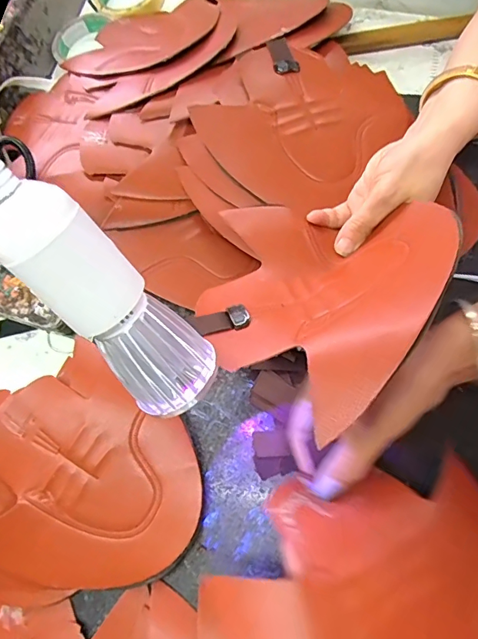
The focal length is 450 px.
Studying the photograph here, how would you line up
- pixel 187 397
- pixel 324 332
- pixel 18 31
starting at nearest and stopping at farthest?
1. pixel 187 397
2. pixel 324 332
3. pixel 18 31

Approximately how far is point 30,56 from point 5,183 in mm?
495

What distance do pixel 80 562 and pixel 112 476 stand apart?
0.065 meters

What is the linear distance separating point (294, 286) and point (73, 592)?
0.933 ft

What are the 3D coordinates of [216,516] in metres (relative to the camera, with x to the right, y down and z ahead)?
(-0.017, 0.152, 0.351)

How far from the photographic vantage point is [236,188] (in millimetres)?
385

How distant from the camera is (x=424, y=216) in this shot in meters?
0.295

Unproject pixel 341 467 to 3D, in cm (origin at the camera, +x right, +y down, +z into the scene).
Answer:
(6.3, 9.0, 27.7)

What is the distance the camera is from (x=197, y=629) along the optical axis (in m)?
0.325

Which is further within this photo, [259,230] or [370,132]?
[370,132]

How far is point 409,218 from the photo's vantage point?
1.009ft

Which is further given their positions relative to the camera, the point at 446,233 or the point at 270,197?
the point at 270,197

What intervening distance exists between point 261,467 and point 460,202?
283 millimetres

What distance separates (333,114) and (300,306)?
7.89 inches

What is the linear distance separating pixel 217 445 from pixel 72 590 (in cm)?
15.1

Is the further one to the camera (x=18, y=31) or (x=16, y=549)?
(x=18, y=31)

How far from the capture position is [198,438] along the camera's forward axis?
14.70 inches

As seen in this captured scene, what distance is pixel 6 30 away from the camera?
501 millimetres

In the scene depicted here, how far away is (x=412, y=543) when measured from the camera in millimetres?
264

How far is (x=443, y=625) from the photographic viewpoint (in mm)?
243

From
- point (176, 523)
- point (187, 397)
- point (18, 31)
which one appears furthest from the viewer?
point (18, 31)

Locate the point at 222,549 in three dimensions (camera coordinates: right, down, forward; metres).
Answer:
(-0.013, 0.174, 0.344)

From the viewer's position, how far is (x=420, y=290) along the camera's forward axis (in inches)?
10.63
